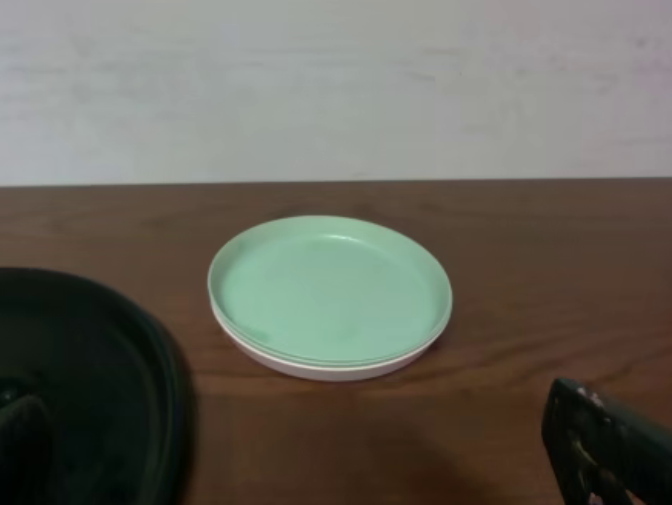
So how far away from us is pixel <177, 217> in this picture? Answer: About 52.2 centimeters.
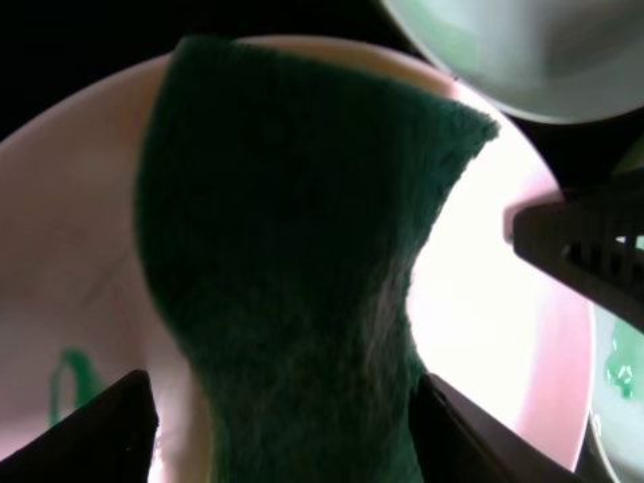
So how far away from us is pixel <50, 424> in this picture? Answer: About 9.2 centimeters.
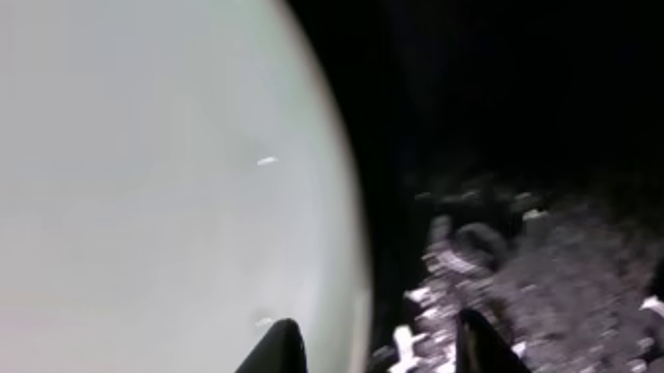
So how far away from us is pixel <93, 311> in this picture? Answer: About 14.8 centimeters.
